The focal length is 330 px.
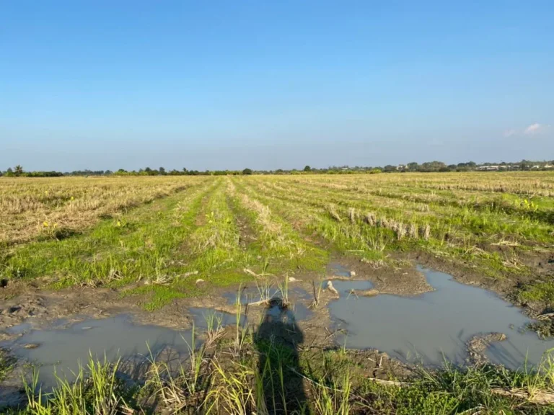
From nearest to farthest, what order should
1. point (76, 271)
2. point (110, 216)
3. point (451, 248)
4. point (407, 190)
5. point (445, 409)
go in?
1. point (445, 409)
2. point (76, 271)
3. point (451, 248)
4. point (110, 216)
5. point (407, 190)

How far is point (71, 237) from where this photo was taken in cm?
999

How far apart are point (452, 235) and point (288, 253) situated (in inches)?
198

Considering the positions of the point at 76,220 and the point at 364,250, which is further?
the point at 76,220

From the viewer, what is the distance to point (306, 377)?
11.1 ft

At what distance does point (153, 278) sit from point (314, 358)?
397 cm

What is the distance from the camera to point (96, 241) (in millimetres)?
9305

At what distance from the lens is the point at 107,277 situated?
651cm

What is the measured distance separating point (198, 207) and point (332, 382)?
1542cm

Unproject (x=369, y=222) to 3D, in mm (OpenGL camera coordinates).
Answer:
(3294, -551, -11680)

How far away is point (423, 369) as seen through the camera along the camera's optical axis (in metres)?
3.52

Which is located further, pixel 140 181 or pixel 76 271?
pixel 140 181

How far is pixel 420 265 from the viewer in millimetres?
7777

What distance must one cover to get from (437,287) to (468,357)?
8.73ft

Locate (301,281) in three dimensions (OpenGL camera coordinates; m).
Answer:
(0.51, -1.51, -6.71)

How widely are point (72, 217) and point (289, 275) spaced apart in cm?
962

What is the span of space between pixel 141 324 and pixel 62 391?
1634 mm

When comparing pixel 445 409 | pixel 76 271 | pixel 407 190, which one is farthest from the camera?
pixel 407 190

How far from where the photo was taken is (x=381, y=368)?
11.9 ft

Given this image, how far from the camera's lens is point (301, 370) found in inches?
141

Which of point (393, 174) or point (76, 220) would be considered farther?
point (393, 174)

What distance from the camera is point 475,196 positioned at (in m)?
16.9

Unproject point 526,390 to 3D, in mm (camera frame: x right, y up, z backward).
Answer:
(2349, -1724, -3098)
